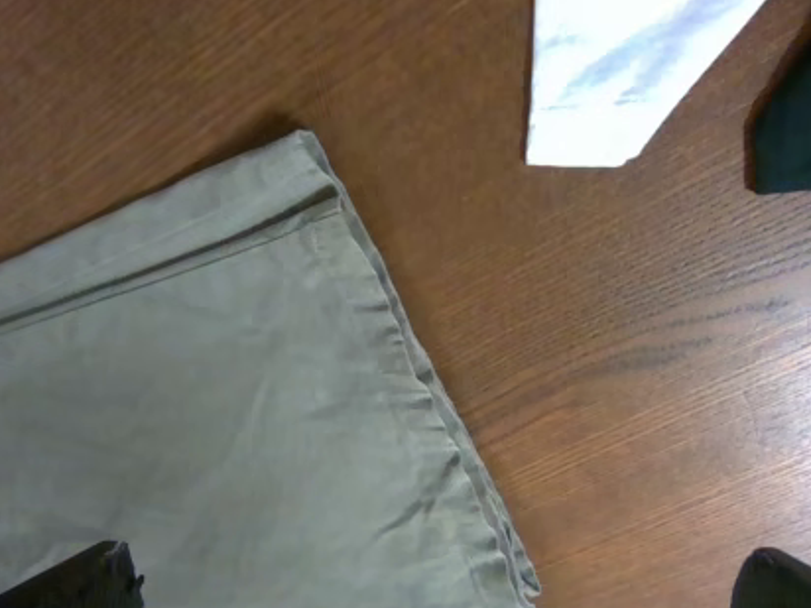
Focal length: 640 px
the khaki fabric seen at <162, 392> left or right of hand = Left
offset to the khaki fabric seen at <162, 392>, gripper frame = Left: 13.7 cm / down: 8.2 cm / forward: 20.5 cm
